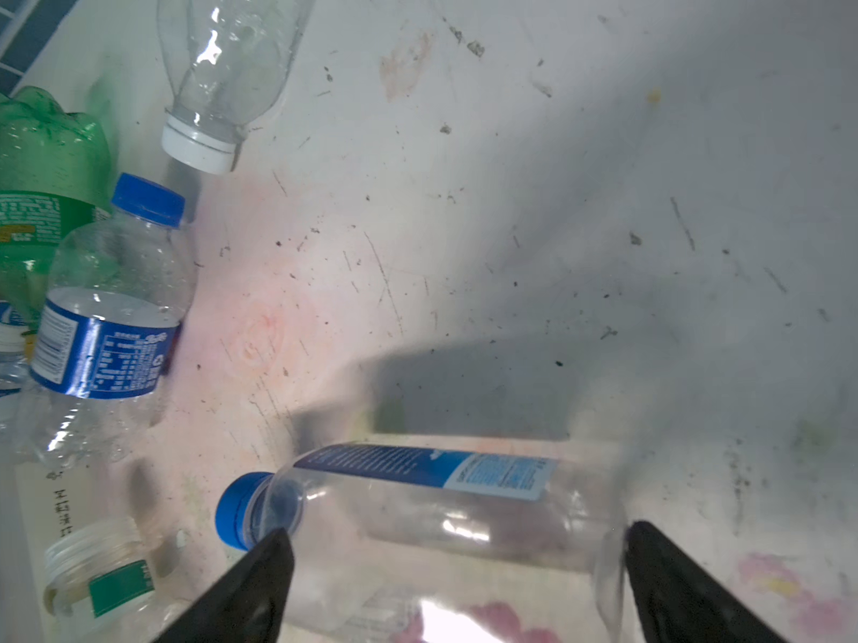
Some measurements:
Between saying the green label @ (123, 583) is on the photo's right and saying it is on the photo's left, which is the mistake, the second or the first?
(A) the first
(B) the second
A
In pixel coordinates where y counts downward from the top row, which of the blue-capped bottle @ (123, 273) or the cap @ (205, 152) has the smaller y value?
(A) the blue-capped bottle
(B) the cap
B
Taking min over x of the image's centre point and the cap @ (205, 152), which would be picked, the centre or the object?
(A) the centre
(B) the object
B
